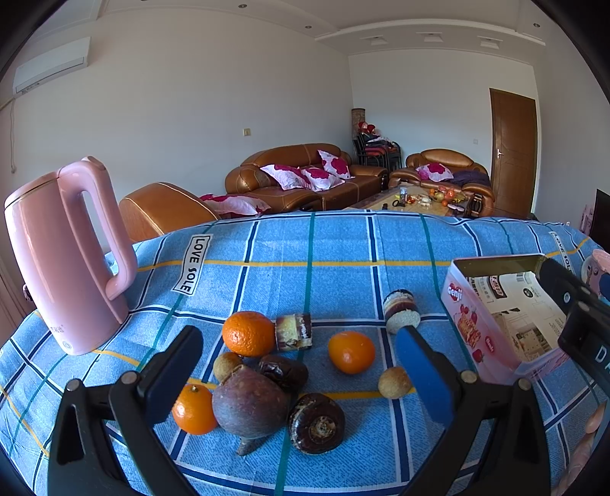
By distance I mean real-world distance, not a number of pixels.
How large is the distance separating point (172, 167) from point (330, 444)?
234.8 centimetres

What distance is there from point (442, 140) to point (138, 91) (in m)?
4.268

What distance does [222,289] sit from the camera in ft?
0.873

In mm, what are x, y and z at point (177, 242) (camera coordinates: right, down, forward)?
(-184, -27, 321)

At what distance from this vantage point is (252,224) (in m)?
0.322

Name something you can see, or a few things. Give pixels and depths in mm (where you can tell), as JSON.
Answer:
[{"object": "blue checked cloth", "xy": [305, 267], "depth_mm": 278}, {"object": "pink kettle", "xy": [64, 260]}]

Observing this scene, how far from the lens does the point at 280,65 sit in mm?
2310

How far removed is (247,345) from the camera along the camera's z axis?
0.175m

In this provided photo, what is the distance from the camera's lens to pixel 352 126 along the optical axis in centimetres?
381.0

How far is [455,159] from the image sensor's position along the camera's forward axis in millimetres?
2734

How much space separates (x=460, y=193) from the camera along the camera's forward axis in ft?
5.920

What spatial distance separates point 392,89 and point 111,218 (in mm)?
4616

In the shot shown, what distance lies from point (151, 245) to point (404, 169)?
11.423 feet

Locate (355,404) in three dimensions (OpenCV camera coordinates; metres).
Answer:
(0.042, 0.106, 0.145)

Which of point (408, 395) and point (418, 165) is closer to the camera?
point (408, 395)

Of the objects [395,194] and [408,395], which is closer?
[408,395]

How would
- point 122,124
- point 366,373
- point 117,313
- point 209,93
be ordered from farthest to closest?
point 209,93
point 122,124
point 117,313
point 366,373

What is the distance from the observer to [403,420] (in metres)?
0.125
